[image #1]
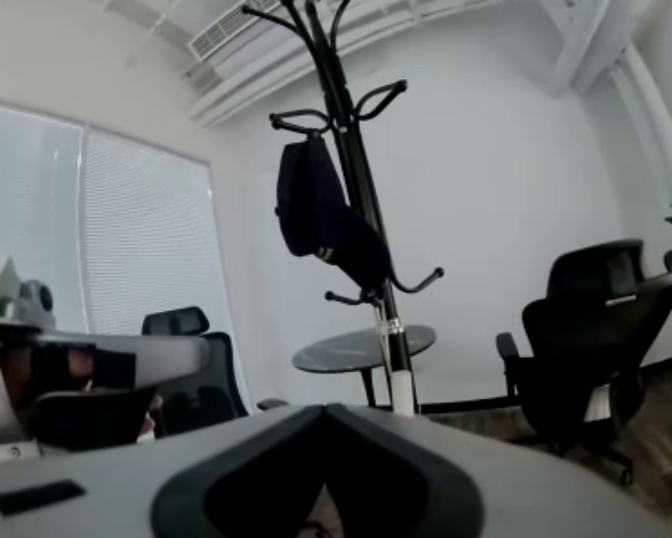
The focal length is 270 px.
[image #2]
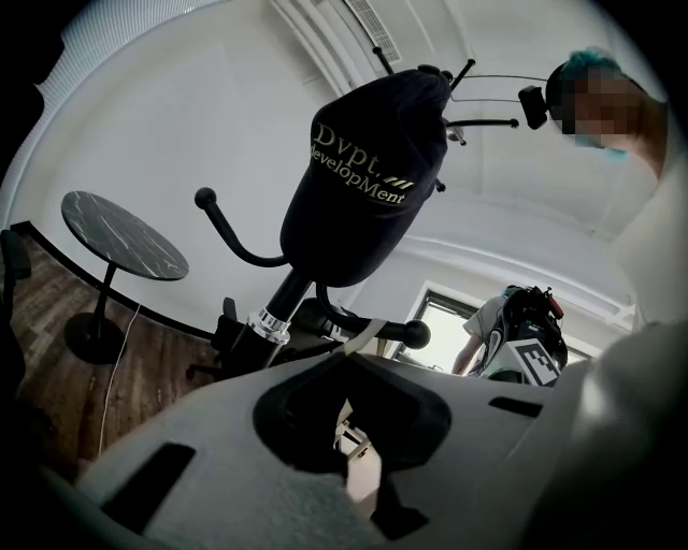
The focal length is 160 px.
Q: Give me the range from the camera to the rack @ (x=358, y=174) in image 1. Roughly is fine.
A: 0.5 m.
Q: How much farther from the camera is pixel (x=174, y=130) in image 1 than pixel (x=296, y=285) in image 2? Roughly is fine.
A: 1.7 m.
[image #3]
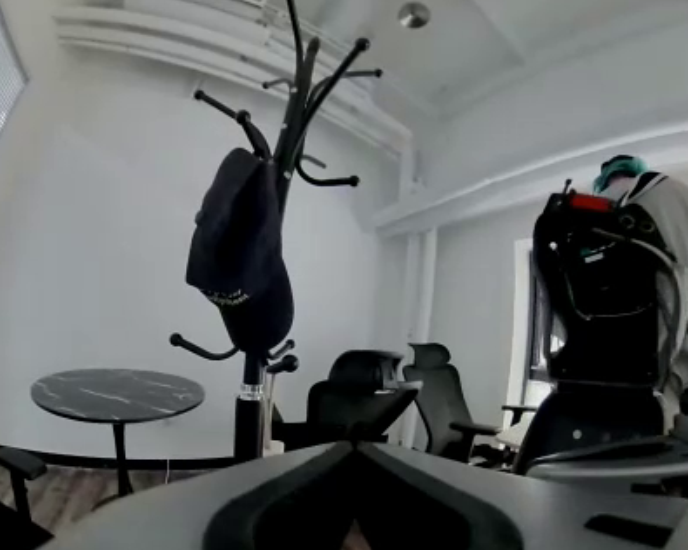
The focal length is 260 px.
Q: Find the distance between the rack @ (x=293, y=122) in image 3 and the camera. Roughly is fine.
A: 0.4 m.
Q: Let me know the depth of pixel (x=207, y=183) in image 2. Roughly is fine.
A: 0.9 m.
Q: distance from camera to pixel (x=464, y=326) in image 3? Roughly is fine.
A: 1.8 m.
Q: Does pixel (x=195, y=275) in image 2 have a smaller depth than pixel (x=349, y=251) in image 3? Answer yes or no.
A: Yes.
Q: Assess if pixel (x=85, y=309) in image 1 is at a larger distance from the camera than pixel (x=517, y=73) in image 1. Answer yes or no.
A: No.
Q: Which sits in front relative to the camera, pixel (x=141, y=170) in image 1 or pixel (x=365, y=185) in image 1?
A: Pixel (x=365, y=185) in image 1.
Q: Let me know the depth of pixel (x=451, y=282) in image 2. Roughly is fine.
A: 1.7 m.
